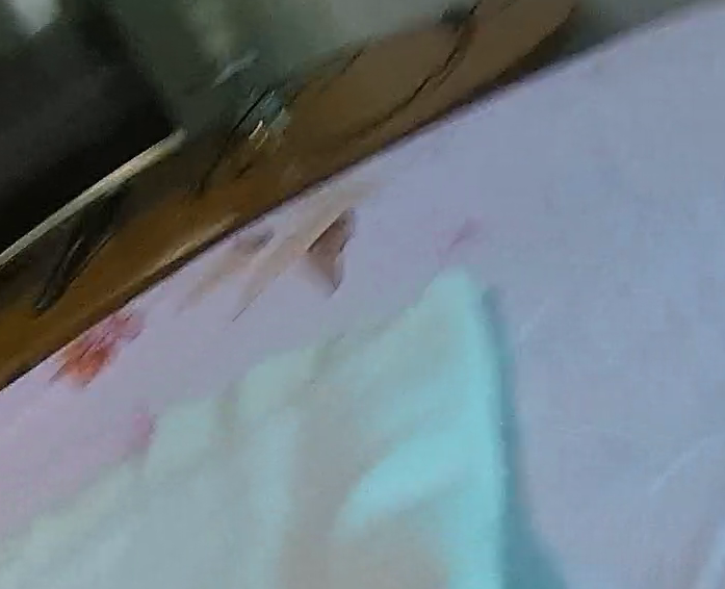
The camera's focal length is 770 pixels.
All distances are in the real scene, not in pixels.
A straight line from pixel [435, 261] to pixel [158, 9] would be 0.721m long.
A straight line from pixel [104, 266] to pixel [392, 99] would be 0.350m long.
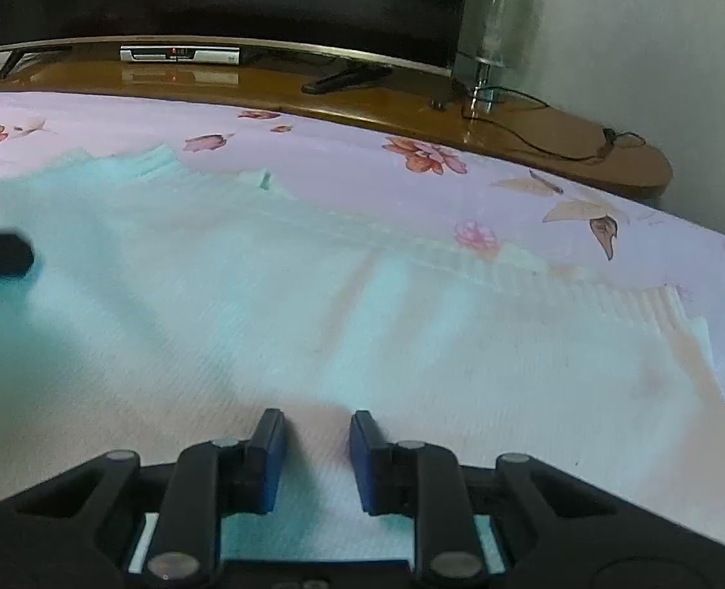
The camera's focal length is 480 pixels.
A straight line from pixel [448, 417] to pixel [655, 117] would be 1.073m long.
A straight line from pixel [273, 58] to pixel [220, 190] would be 0.697m long.
